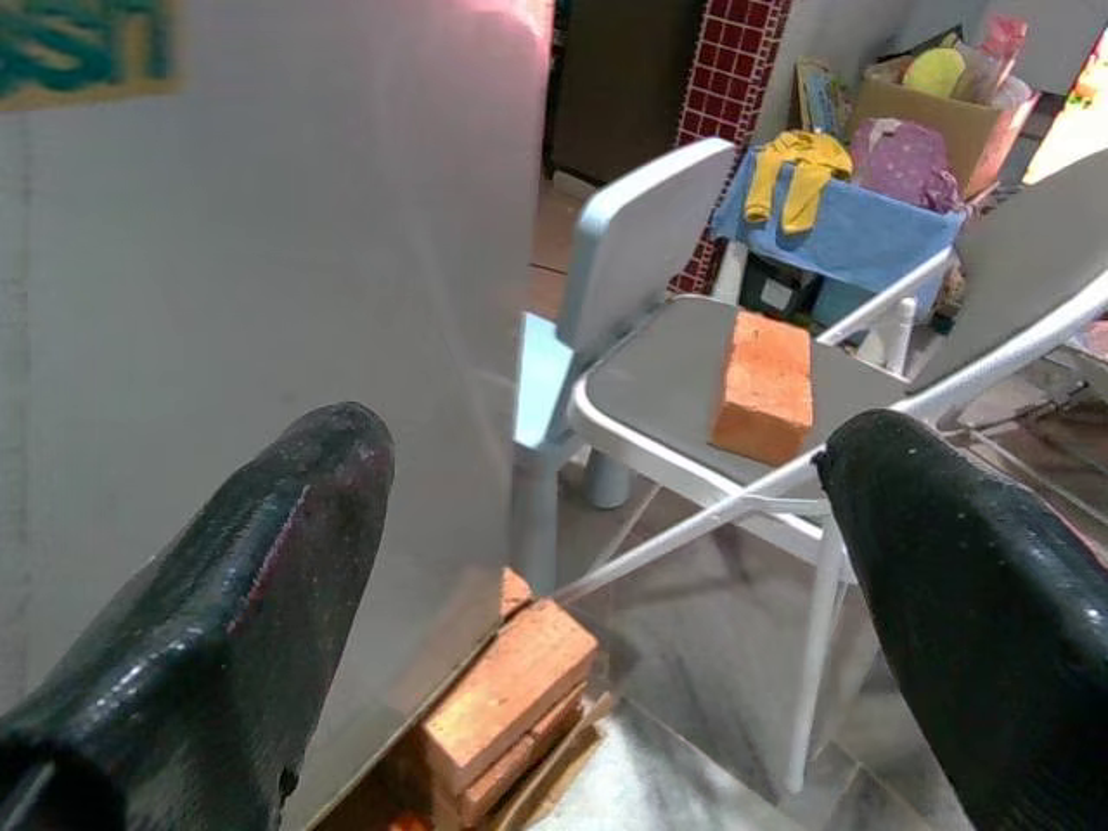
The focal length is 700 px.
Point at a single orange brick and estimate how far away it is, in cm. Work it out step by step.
Pixel: (764, 385)
Opposite edges: (723, 382), (813, 396)
Apparent size = sqrt((813 - 723)^2 + (396 - 382)^2) = 91 px
True size ≈ 10.3 cm
Distance from the camera = focal length * true size / apparent size = 700 * 10.3 / 91 = 79.2 cm
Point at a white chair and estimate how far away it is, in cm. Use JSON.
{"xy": [695, 371], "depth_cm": 85.2}
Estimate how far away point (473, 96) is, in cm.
38.4
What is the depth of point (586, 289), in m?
0.707
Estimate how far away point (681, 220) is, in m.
0.855
